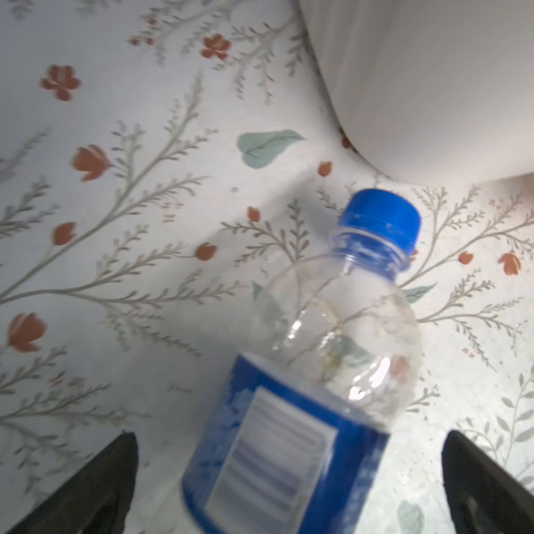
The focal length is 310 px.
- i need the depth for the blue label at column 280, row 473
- Approximately 8.0 centimeters.
